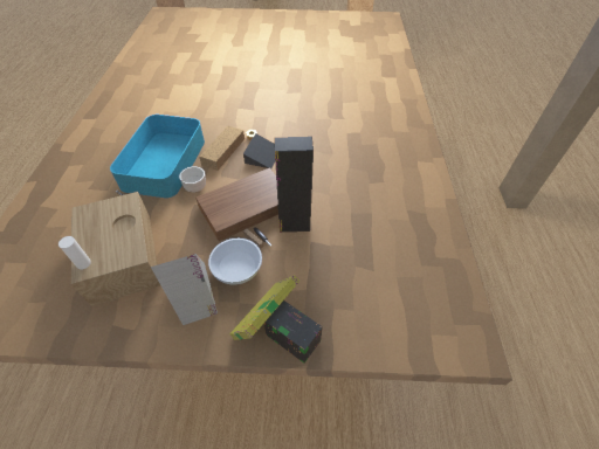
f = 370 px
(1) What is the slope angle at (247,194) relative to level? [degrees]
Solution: 0
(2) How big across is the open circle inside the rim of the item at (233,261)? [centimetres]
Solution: 9
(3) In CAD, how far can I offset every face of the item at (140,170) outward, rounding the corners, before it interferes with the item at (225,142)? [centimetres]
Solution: 2
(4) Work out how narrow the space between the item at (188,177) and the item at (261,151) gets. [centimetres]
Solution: 10
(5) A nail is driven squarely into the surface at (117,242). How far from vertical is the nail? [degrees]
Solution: 0
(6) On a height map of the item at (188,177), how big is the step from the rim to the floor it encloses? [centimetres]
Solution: 3
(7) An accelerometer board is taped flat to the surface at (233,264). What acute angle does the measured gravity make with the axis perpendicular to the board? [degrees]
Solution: 0
